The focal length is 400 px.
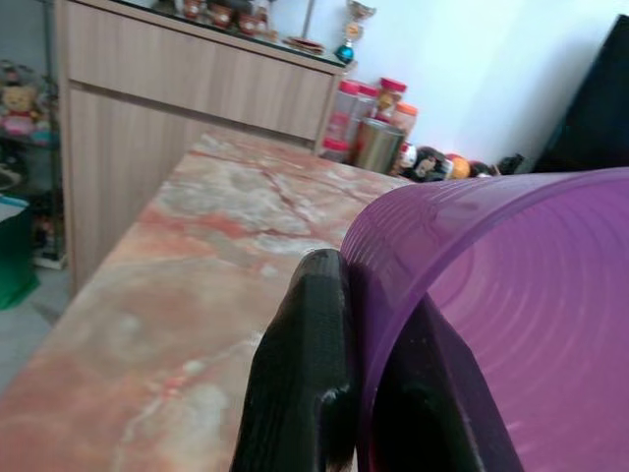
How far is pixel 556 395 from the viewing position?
119 millimetres

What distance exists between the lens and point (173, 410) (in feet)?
0.819

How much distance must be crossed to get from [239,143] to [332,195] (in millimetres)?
230

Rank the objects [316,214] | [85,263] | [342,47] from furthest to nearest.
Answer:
[342,47], [85,263], [316,214]

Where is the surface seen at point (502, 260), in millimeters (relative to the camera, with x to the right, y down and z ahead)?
(62, 9, 133)

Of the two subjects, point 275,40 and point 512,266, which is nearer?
point 512,266

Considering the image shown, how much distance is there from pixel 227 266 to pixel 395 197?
0.312 m

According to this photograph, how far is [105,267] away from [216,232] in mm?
129

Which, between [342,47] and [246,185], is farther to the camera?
[342,47]

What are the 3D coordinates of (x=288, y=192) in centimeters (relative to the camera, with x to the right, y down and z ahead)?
(-4.5, -6.3, 61.5)

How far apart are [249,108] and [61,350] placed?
0.732m

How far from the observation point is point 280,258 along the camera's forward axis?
0.442m

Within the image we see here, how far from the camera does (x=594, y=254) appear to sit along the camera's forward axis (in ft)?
0.364

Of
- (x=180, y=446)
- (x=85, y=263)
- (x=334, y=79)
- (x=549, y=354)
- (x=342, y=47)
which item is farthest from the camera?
(x=342, y=47)

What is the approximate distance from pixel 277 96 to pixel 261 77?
5.3cm

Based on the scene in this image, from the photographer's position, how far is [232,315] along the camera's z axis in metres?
0.341

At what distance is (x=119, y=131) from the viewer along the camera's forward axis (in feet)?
2.992

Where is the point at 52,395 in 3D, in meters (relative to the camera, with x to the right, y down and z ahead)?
(-0.159, 0.098, 0.238)

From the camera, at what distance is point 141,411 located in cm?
24.4

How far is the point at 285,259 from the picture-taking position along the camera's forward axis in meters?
0.443

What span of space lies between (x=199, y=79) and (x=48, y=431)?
0.796 meters

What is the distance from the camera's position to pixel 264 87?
2.897ft

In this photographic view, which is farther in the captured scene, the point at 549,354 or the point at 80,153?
the point at 80,153
